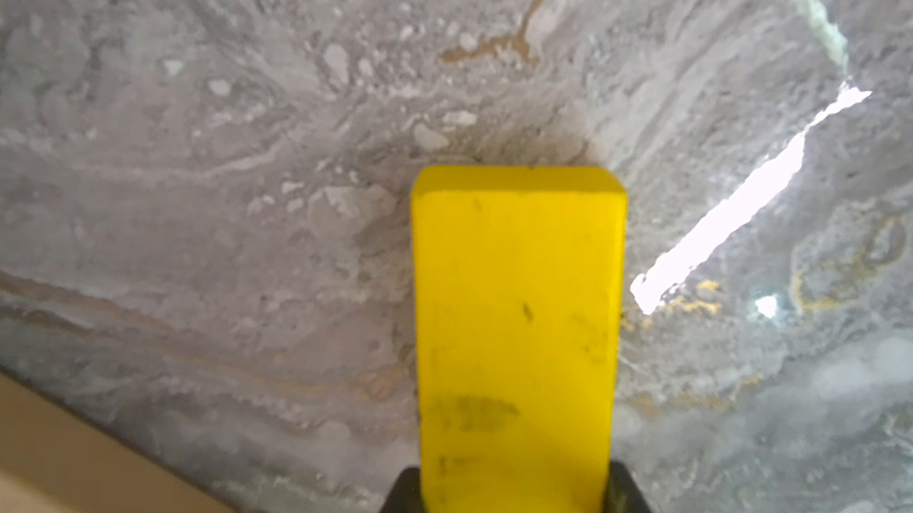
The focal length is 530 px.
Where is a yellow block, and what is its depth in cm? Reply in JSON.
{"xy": [516, 232], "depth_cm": 7.2}
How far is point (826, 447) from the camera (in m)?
0.11
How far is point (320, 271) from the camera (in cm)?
9.0
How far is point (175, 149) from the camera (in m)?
0.08
